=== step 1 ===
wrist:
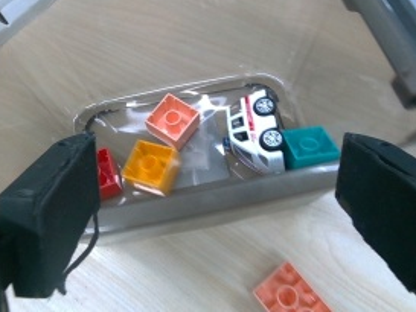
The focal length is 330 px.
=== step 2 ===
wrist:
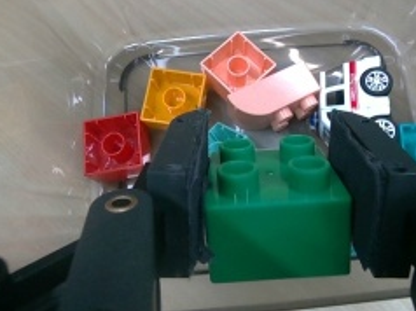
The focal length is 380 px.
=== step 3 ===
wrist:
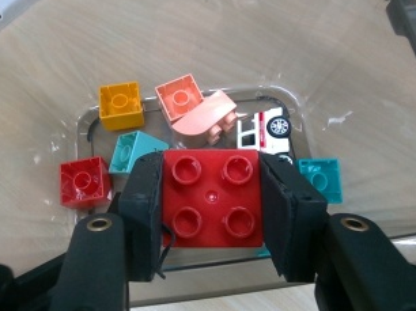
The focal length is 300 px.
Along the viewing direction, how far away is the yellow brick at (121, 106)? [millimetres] 232
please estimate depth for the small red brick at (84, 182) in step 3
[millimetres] 215
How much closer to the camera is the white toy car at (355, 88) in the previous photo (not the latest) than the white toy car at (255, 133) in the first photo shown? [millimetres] 35
